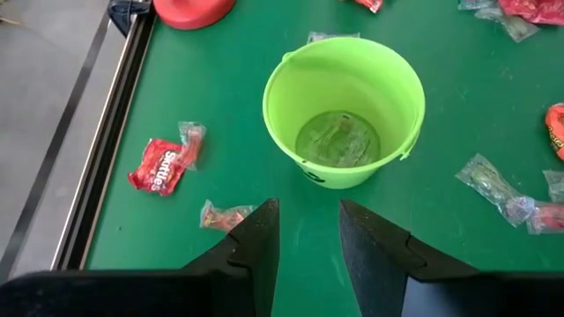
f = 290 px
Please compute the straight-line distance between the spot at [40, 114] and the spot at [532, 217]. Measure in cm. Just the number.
209.3

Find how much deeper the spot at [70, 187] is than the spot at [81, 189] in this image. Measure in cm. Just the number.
98.7

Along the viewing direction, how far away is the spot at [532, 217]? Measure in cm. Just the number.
30.5

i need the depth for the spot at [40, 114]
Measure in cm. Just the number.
157.5

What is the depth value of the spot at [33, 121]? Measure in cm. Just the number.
156.6

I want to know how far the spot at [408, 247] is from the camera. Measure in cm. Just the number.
6.8

